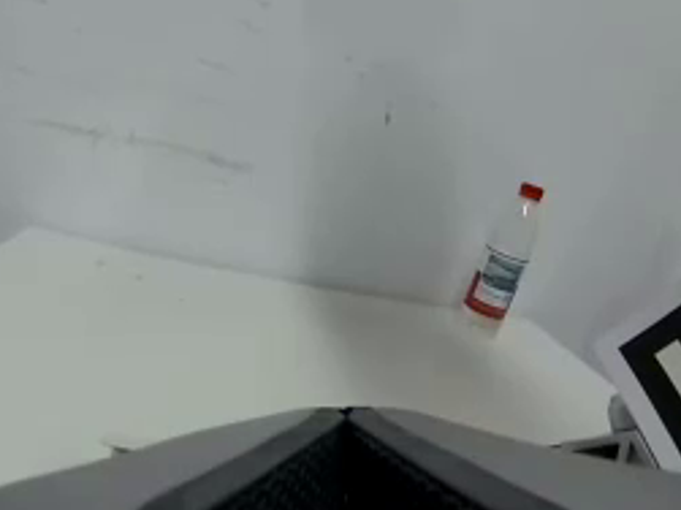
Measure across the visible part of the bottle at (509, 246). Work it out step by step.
Real size ≈ 20.0 cm
Endpoints: (481, 318), (533, 186)
Apparent size = √((533 - 481)² + (318 - 186)²) = 142 px
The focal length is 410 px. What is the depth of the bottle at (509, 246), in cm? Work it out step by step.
Distance from the camera = focal length · real size / apparent size = 410 · 20.0 / 142 = 57.7 cm
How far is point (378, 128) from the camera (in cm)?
57.2
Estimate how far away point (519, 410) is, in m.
0.41
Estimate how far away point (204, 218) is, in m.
0.54
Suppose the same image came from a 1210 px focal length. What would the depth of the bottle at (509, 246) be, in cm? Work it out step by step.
Distance from the camera = focal length · real size / apparent size = 1210 · 20.0 / 142 = 170.4 cm
